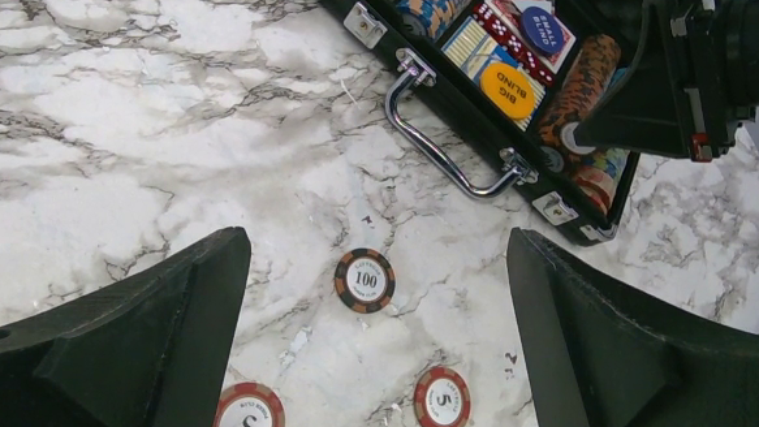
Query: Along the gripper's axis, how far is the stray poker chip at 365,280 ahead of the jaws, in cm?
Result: 7.1 centimeters
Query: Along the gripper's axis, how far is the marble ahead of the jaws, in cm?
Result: 14.6 centimeters
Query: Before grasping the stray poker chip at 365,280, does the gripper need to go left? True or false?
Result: true
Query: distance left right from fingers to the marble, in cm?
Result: left: 12.5 centimeters
